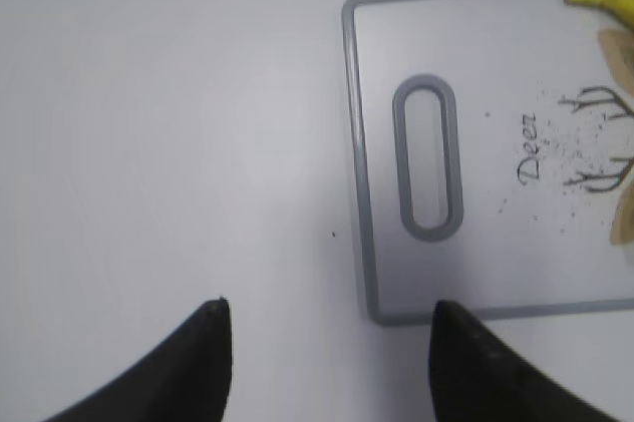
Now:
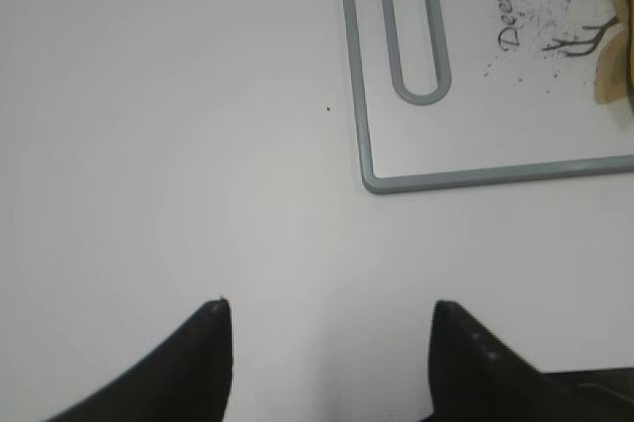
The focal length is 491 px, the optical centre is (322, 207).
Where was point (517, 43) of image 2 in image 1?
[537, 176]
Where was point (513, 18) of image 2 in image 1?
[536, 146]
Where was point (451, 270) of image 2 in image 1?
hidden
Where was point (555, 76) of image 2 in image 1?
[572, 215]
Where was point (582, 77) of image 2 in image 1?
[600, 216]
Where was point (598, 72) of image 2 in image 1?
[618, 211]
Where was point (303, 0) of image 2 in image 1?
[307, 112]
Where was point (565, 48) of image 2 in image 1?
[587, 183]
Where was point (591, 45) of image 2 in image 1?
[616, 180]
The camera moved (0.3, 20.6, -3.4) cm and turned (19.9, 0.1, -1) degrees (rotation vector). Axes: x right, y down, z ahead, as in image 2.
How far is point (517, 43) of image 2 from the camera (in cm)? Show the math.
In image 1: (537, 176)
Lens distortion: small
Corrected for the turn = (537, 176) rotated by (-19.9, -0.1, 1) degrees = (544, 354)
Disparity in y = 354 − 43 = 311 px
Pixels from centre = 354 − 207 = 147 px
Depth = (focal length × move down − pixels from centre × move ahead) ÷ disparity = (491 × 20.6 − 147 × (-3.4)) ÷ 311 = (10114.6 − (-499.8)) ÷ 311 = 10614.4 ÷ 311 = 34.1 cm
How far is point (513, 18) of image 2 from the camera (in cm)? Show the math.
In image 1: (536, 146)
Lens distortion: small
Corrected for the turn = (536, 146) rotated by (-19.9, -0.1, 1) degrees = (539, 323)
Disparity in y = 323 − 18 = 305 px
Pixels from centre = 323 − 207 = 116 px
Depth = (focal length × move down − pixels from centre × move ahead) ÷ disparity = (491 × 20.6 − 116 × (-3.4)) ÷ 305 = (10114.6 − (-394.4)) ÷ 305 = 10509 ÷ 305 = 34.5 cm
